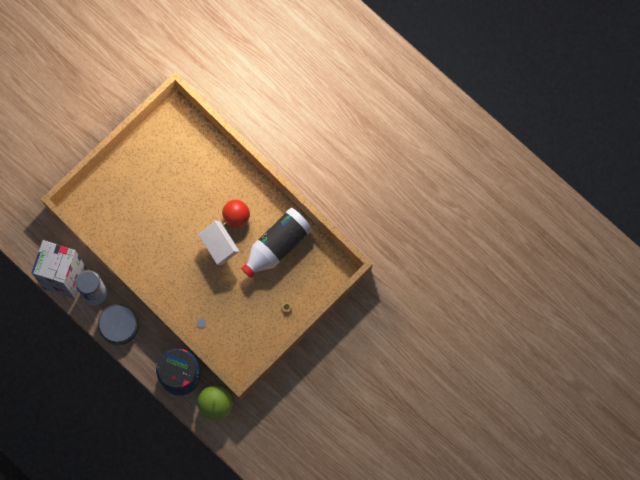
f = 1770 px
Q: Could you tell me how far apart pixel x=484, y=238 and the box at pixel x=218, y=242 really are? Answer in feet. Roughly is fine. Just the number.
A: 2
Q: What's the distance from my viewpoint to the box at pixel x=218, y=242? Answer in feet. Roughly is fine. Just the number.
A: 12
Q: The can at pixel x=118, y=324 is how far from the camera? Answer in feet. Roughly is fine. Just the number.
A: 12
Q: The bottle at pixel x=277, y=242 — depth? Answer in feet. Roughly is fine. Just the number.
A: 12
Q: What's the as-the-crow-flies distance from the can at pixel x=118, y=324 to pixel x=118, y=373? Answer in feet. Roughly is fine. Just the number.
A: 3
